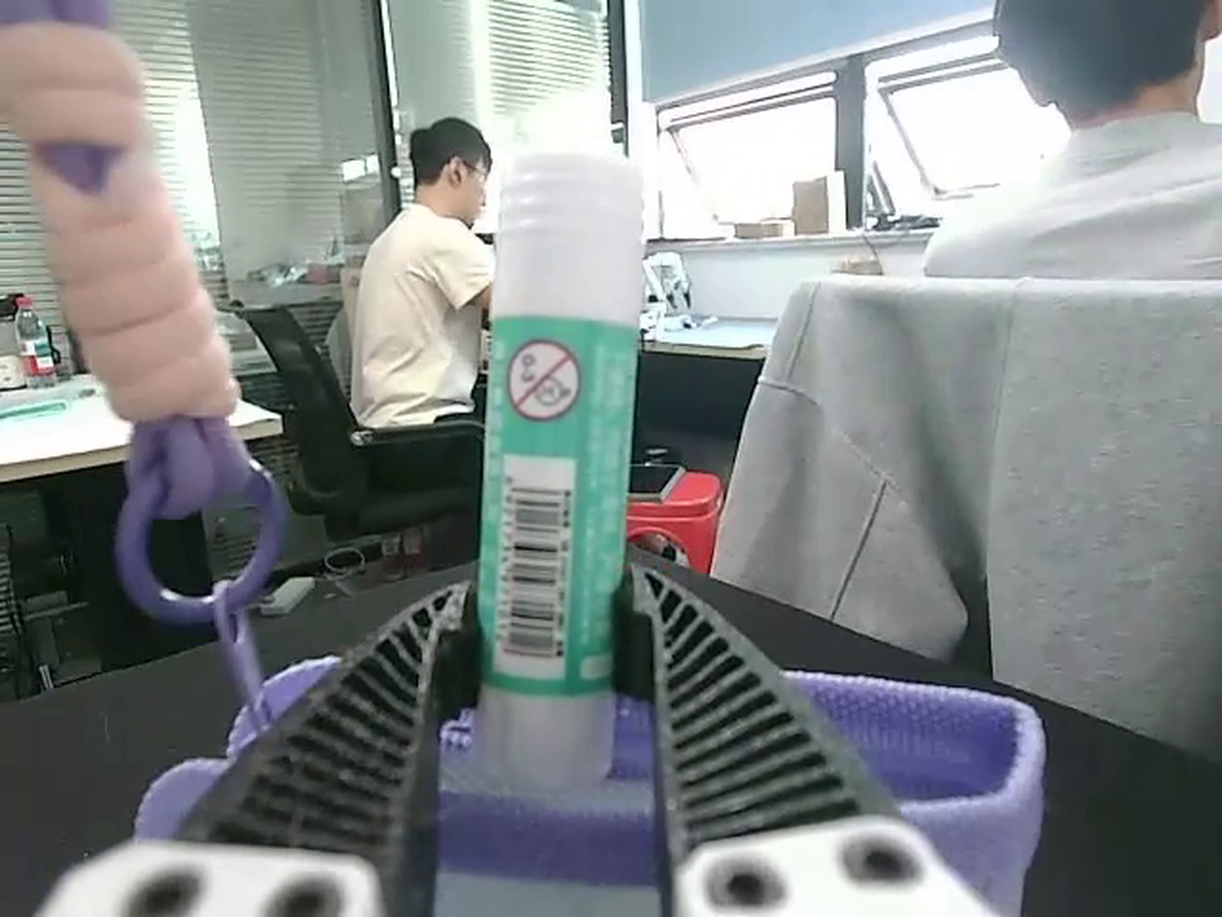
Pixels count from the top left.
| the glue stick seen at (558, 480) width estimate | 0.8in |
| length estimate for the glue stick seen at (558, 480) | 3.6in |
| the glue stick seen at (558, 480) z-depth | 4.9in |
